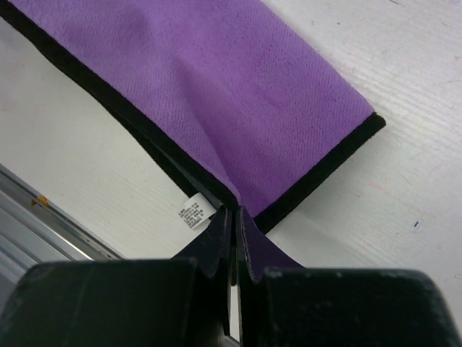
Do you know how wide the small white tag is (meters)?
0.019 m
Please report the distance between the lens and the towel at (227, 97).
(A) 0.195 m (B) 0.394 m (C) 0.097 m (D) 0.048 m
(A)
Can you estimate how far the towel at (227, 97) is from the small white tag at (196, 210)?
(A) 0.052 m (B) 0.237 m (C) 0.143 m (D) 0.086 m
(D)
